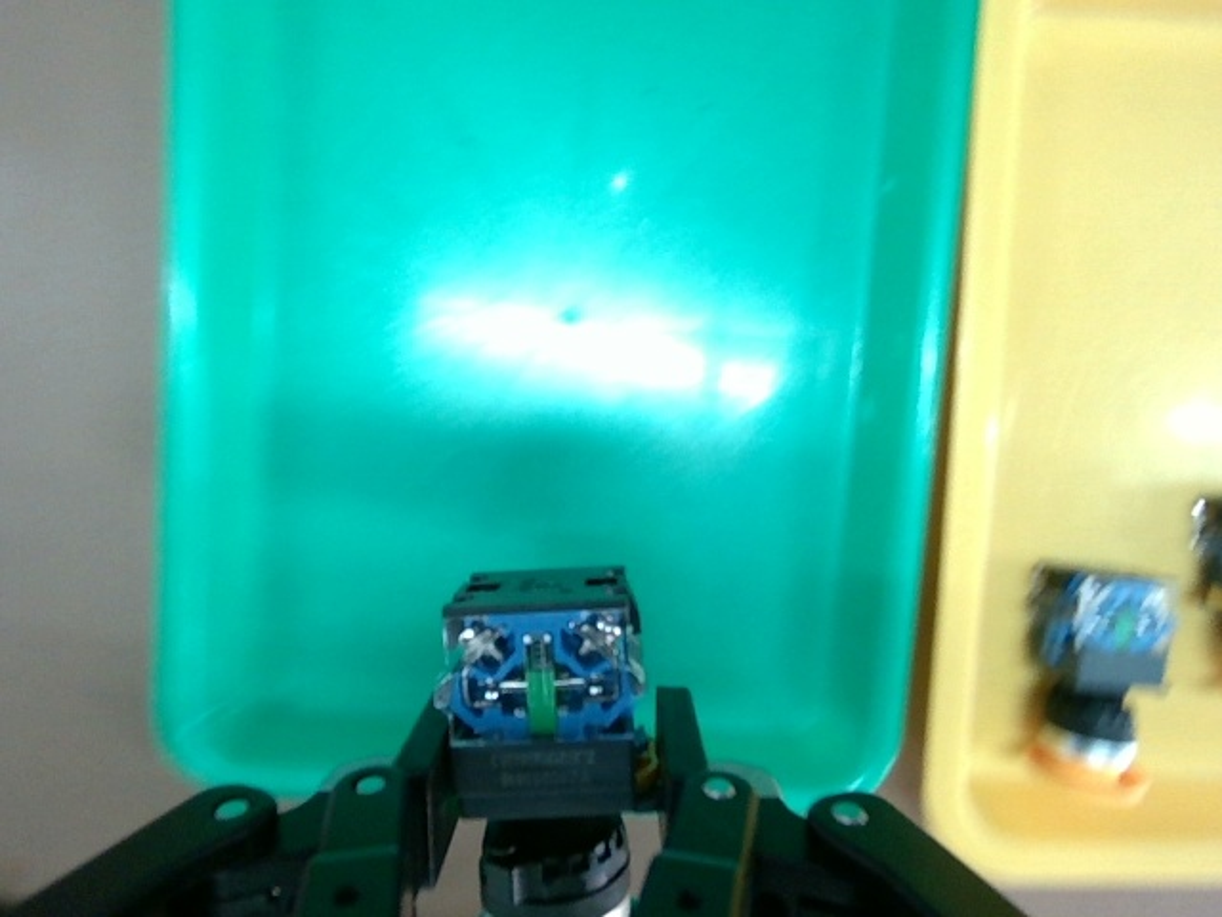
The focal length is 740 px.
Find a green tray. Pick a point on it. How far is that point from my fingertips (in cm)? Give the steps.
Where the fingertips would meet: pixel (567, 730), depth: about 16.4 cm
Green tray: pixel (545, 281), depth: about 25.8 cm
Forward = object depth - fingertip depth = 25.8 - 16.4 = 9.4 cm
Right of the fingertips: about -1.4 cm
Down from the fingertips: about -12.2 cm
Distance = sqrt(forward^2 + right^2 + down^2) = sqrt(9.4^2 + (-1.4)^2 + (-12.2)^2) = 15.5 cm
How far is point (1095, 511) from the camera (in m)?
0.279
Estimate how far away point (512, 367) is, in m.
0.260
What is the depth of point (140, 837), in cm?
10.3
